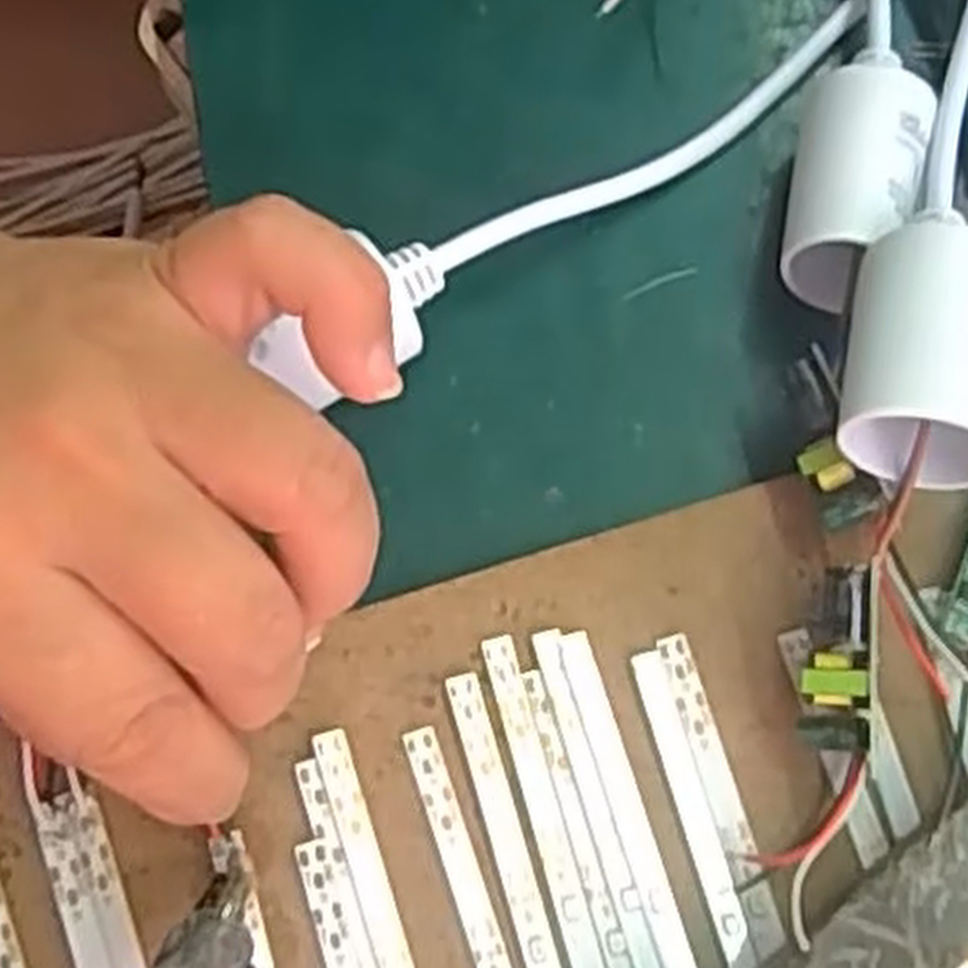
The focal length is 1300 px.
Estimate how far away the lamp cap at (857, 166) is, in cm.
26.5
